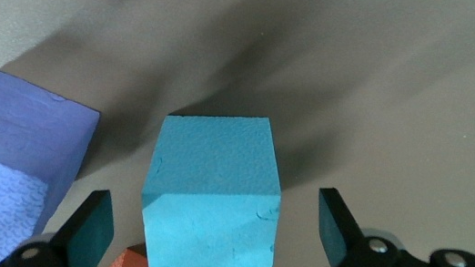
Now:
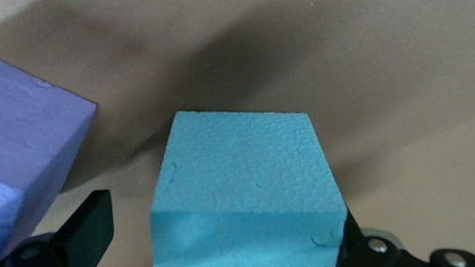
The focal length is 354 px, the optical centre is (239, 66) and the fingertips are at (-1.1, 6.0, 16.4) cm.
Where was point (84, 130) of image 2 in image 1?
[91, 133]
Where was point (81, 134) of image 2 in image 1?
[89, 136]
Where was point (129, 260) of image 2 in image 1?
[132, 229]
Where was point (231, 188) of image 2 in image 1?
[200, 177]
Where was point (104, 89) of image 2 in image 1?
[105, 101]
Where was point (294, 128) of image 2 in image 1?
[256, 130]
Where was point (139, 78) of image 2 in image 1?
[132, 92]
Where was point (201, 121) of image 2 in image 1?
[184, 124]
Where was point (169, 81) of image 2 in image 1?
[158, 93]
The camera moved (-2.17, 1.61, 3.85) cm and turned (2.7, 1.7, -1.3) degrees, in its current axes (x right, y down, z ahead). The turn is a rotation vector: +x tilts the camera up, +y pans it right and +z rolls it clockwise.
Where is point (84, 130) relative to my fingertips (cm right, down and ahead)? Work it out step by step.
Same point in image 1: (91, 133)
Lens distortion: small
Corrected for the turn = (91, 133) rotated by (-2.7, -1.7, 1.3) degrees = (75, 148)
Parallax in y = 148 - 130 = 18 px
Pixels from centre = 148 - 66 = 82 px
Depth = (focal length · move down - pixels from centre · move ahead) / parallax = (354 · 1.61 - 82 · 3.85) / 18 = (569.94 - 315.7) / 18 = 254.24 / 18 = 14.1 cm
Right of the camera = (x - centre x) · depth / focal length = (84 - 239) · 14.1 / 354 = -6.2 cm
Down from the camera = (y - centre y) · depth / focal length = (130 - 66) · 14.1 / 354 = 2.5 cm
Offset = (right, down, depth) - fingertips = (-6.2, 2.5, 14.1) - (-1.1, 6.0, 16.4) = (-5.1, -3.5, -2.3) cm
Would closing now pinch that exact spot? no
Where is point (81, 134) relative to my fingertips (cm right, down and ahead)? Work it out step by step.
Same point in image 1: (89, 136)
Lens distortion: small
Corrected for the turn = (89, 136) rotated by (-2.7, -1.7, 1.3) degrees = (73, 151)
Parallax in y = 151 - 134 = 17 px
Pixels from centre = 151 - 66 = 85 px
Depth = (focal length · move down - pixels from centre · move ahead) / parallax = (354 · 1.61 - 85 · 3.85) / 17 = (569.94 - 327.25) / 17 = 242.69 / 17 = 14.3 cm
Right of the camera = (x - centre x) · depth / focal length = (81 - 239) · 14.3 / 354 = -6.4 cm
Down from the camera = (y - centre y) · depth / focal length = (134 - 66) · 14.3 / 354 = 2.7 cm
Offset = (right, down, depth) - fingertips = (-6.4, 2.7, 14.3) - (-1.1, 6.0, 16.4) = (-5.3, -3.3, -2.1) cm
Would closing now pinch that exact spot? no
